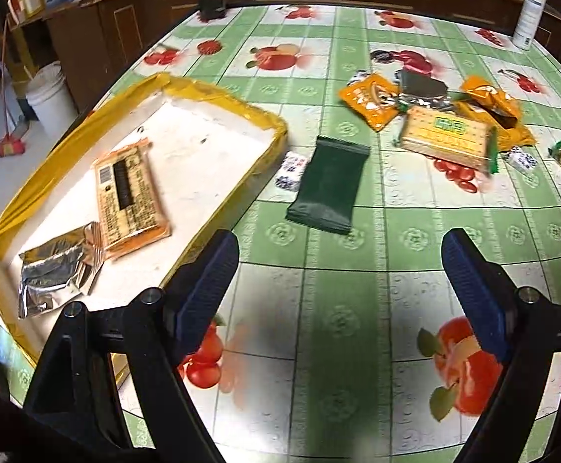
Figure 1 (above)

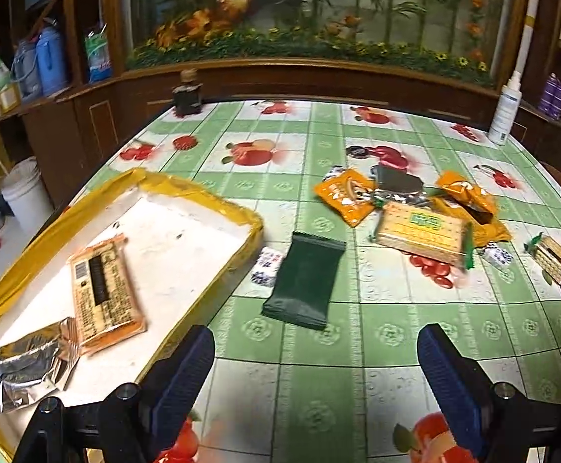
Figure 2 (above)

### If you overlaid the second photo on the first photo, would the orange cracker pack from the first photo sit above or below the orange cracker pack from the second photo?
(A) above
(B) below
(A)

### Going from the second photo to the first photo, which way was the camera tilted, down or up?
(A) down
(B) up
(A)

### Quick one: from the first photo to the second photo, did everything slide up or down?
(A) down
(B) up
(A)

